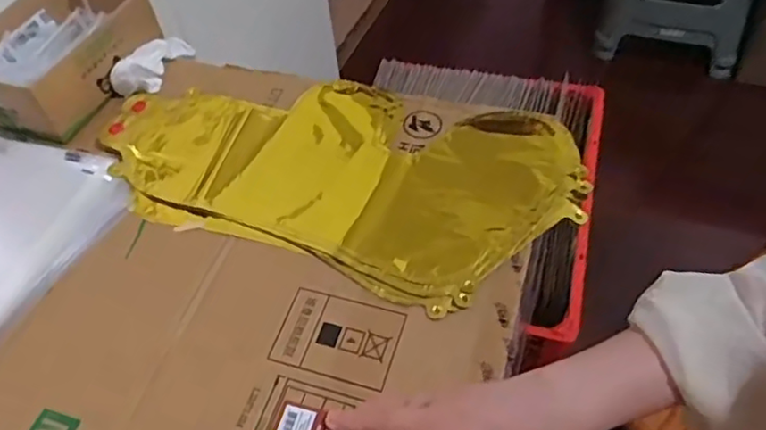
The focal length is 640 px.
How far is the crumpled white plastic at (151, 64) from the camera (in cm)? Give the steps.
Edges: (119, 95), (177, 37)
Real size: about 8.8 cm
Size in pixels = sqrt((177 - 119)^2 + (95 - 37)^2) = 82 px
Distance = focal length * real size / size in pixels = 640 * 8.8 / 82 = 68.7 cm
